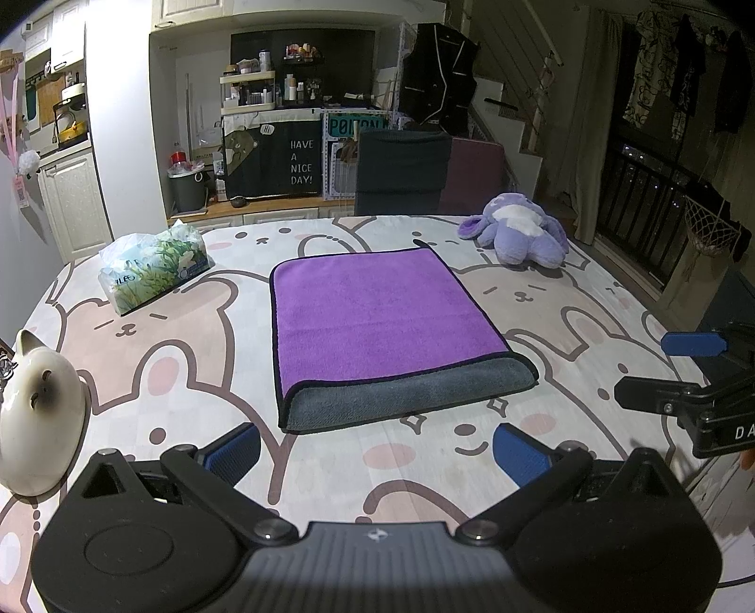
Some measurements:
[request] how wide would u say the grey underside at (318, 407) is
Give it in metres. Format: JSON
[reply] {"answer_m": 0.040}
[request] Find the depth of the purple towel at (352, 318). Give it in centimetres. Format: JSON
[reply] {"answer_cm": 46.0}
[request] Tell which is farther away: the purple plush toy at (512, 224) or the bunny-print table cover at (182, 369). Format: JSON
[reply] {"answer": "purple plush toy"}
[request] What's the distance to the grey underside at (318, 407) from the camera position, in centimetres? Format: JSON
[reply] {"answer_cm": 34.1}
